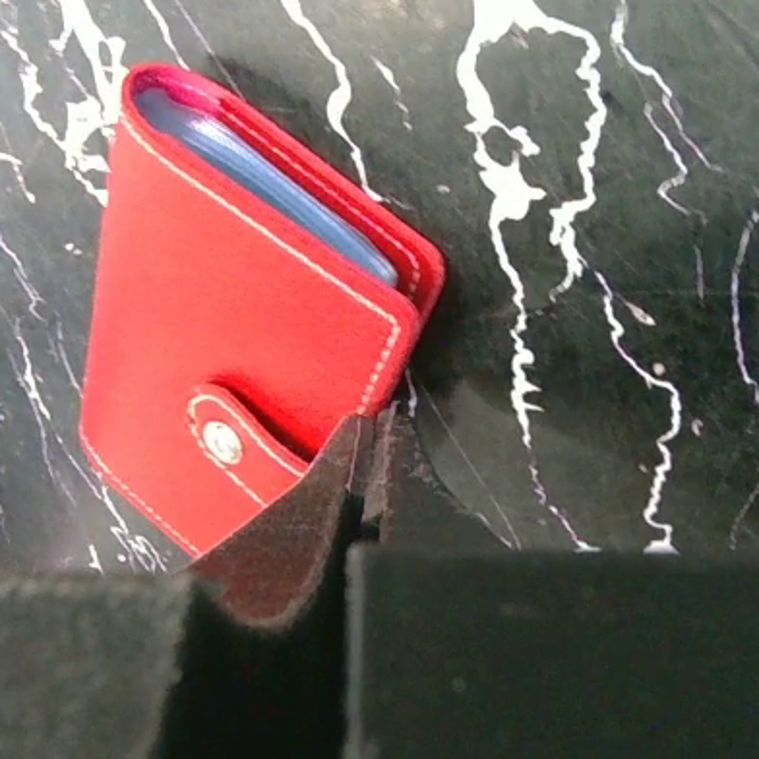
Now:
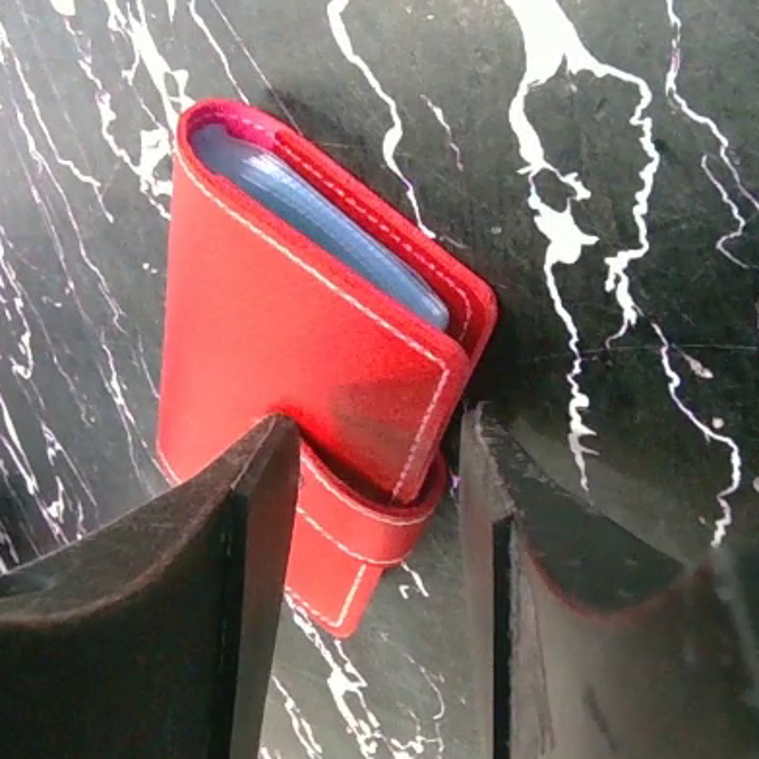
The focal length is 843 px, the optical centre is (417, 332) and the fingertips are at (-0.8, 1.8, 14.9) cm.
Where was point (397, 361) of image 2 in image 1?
[347, 319]
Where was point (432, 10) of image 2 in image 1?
out of view
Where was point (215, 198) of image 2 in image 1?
[161, 157]
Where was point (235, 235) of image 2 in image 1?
[179, 195]
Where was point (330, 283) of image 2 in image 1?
[279, 241]
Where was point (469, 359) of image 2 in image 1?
[419, 315]
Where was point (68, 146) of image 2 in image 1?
out of view
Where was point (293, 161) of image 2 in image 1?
[236, 126]
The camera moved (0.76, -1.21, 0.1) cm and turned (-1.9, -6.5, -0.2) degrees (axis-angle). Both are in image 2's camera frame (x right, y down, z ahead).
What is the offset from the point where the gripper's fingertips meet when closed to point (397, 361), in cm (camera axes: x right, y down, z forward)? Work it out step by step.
In image 1: (347, 319)
Lens distortion: small
With the camera's turn undone = (347, 319) rotated by (1.9, 6.5, 0.2) degrees = (443, 291)
Shift in y = 291 - 361 = -70 px
Pixels from centre = 291 - 332 = -41 px
Depth = (focal length * move down - pixels from centre * move ahead) / shift = (843 * (-1.21) - (-41) * 0.1) / (-70) = (-1020.03 - (-4.1)) / (-70) = -1015.93 / (-70) = 14.5 cm
Right of the camera = (x - centre x) * depth / focal length = (397 - 417) * 14.5 / 843 = -0.3 cm
Down from the camera = (y - centre y) * depth / focal length = (361 - 332) * 14.5 / 843 = 0.5 cm
From the fingertips = (right, down, depth) - fingertips = (-0.3, 0.5, 14.5) - (-0.8, 1.8, 14.9) = (0.5, -1.3, -0.4) cm
If I closed now, would that point be between the fingertips? maybe
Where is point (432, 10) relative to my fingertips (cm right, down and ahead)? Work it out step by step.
In image 1: out of view, so can't triangulate
Depth by eye ~ 13.1 cm
Right of the camera = (x - centre x) * depth / focal length = (432 - 417) * 13.1 / 843 = 0.2 cm
Down from the camera = (y - centre y) * depth / focal length = (10 - 332) * 13.1 / 843 = -5.0 cm
From the fingertips = (right, down, depth) - fingertips = (0.2, -5.0, 13.1) - (-0.8, 1.8, 14.9) = (1.0, -6.8, -1.8) cm
If I closed now, would that point be between the fingertips? no
